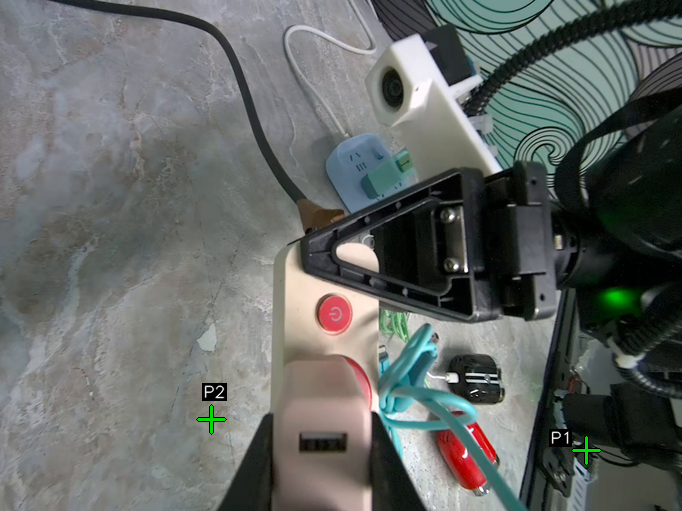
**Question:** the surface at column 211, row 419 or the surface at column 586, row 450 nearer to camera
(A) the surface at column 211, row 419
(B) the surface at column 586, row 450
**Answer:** (A)

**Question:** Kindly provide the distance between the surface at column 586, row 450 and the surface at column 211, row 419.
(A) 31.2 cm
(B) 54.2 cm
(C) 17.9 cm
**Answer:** (B)

